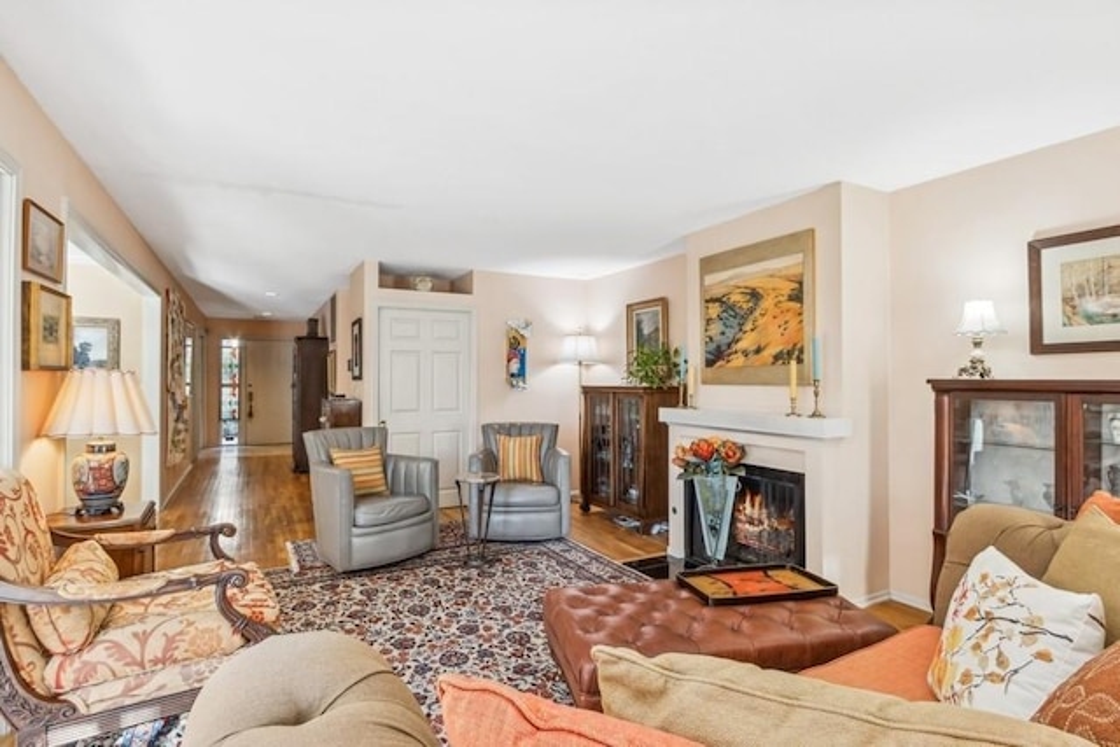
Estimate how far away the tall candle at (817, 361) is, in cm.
334.1
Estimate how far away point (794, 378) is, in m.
3.401
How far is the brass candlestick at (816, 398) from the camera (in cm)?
333.8
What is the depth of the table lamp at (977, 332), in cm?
282.2
